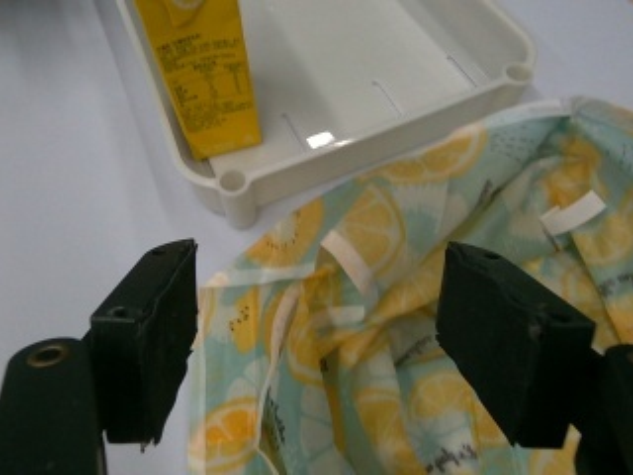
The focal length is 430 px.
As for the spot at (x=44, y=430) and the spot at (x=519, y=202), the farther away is the spot at (x=519, y=202).
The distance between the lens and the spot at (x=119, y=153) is 25.2 centimetres.
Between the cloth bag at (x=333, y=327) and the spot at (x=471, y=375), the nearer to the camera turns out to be the spot at (x=471, y=375).
